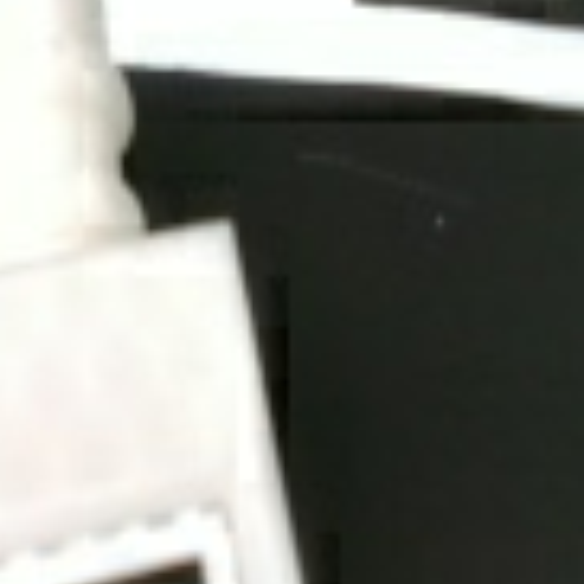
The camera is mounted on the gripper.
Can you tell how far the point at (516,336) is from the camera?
About 0.147m
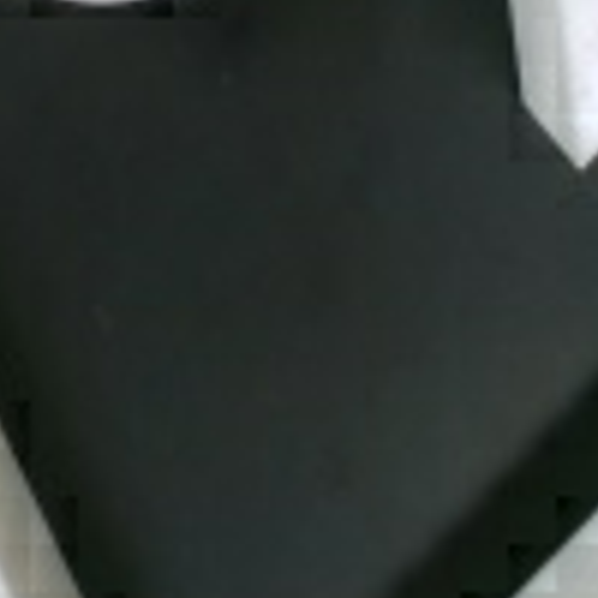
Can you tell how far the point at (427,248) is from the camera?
About 0.238m
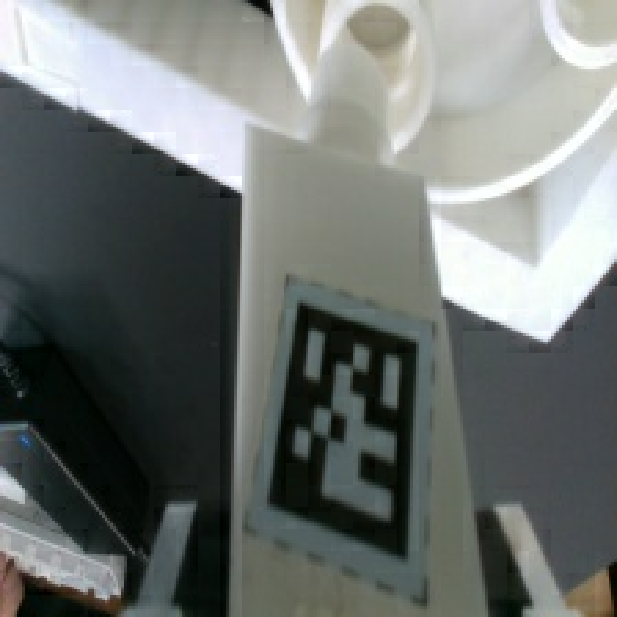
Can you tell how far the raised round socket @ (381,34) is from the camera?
About 0.142m
